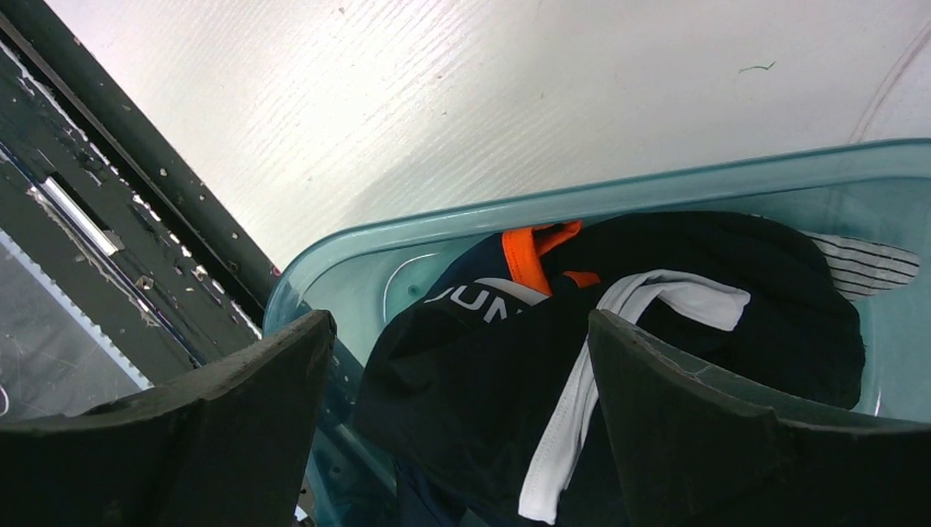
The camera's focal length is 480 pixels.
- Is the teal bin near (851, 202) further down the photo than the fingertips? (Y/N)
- N
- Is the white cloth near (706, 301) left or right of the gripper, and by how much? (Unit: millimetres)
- 109 mm to the right
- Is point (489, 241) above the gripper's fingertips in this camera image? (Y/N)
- Y
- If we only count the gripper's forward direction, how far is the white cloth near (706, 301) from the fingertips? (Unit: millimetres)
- 39 mm
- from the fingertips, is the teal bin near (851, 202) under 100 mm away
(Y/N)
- N
